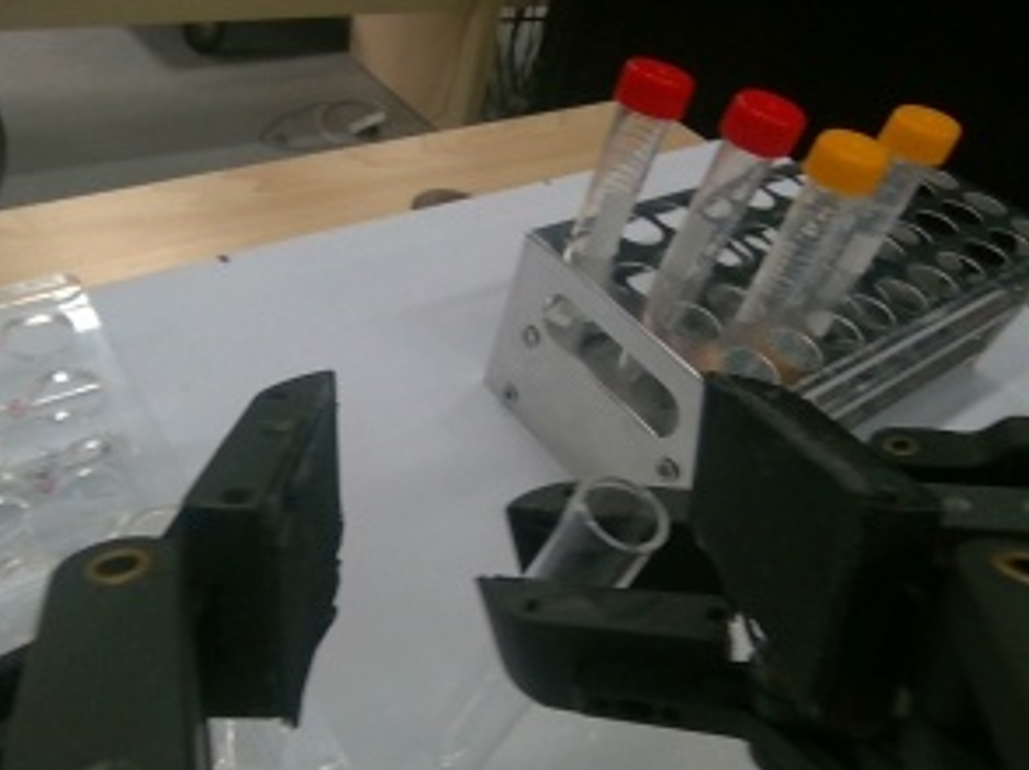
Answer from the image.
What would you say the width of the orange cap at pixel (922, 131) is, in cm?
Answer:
2.0 cm
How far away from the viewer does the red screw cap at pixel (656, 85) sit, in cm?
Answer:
22.0 cm
